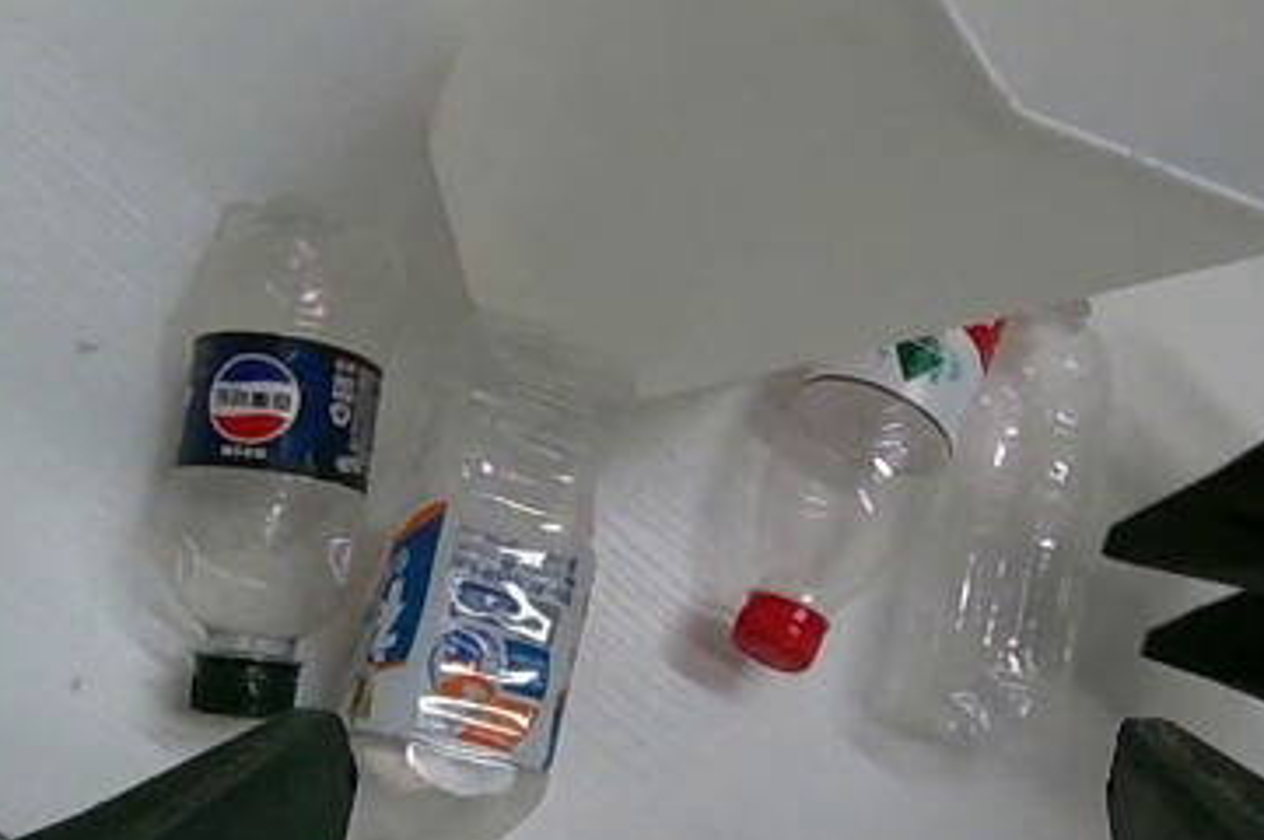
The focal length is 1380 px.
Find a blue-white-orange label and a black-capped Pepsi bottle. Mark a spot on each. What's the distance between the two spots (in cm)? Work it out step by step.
Blue-white-orange label: at (281, 404), depth ≈ 39.8 cm
Black-capped Pepsi bottle: at (295, 295), depth ≈ 40.6 cm
Offset in the image plane ≈ 3.3 cm
Depth offset = 40.6 − 39.8 = 0.8 cm
Straight-line distance = √(offset in the image plane² + depth offset²) = √(3.3² + 0.8²) = 3.4 cm
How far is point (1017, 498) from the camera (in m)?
0.602
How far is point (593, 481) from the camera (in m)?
0.439
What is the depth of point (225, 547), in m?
0.398
